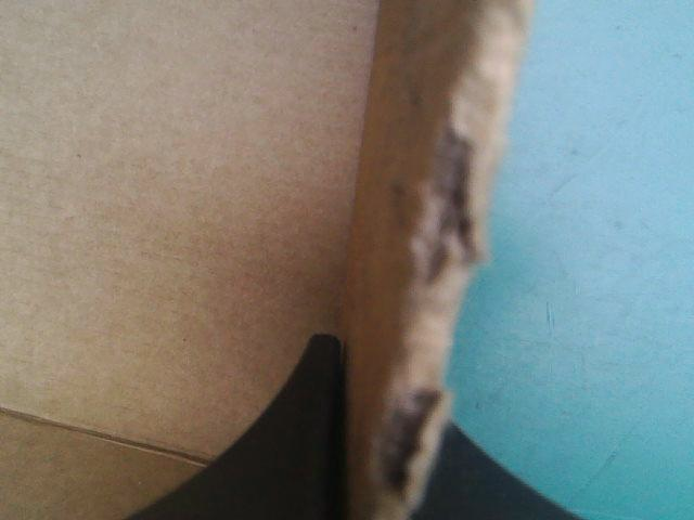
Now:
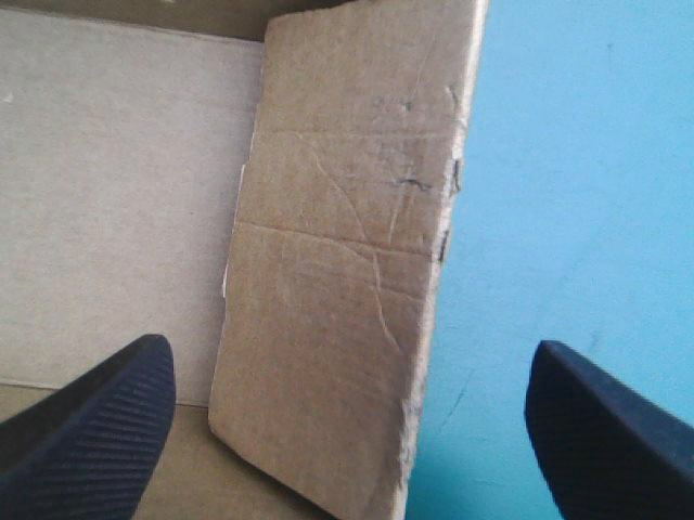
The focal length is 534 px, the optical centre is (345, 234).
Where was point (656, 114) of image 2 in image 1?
out of view
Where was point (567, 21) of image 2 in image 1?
out of view
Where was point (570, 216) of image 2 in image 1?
out of view
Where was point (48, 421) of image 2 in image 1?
on the gripper
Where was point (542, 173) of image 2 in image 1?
out of view
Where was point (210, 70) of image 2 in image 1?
out of view
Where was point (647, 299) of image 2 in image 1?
out of view
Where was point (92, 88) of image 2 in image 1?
out of view
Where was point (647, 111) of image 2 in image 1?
out of view
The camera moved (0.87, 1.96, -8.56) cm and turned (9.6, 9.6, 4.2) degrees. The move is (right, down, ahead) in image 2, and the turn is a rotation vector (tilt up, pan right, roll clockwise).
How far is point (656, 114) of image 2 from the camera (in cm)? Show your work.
Same point in image 1: out of view, so can't triangulate
Estimated depth ~ 27.0 cm
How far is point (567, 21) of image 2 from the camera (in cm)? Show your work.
Same point in image 1: out of view, so can't triangulate
Estimated depth ~ 26.6 cm
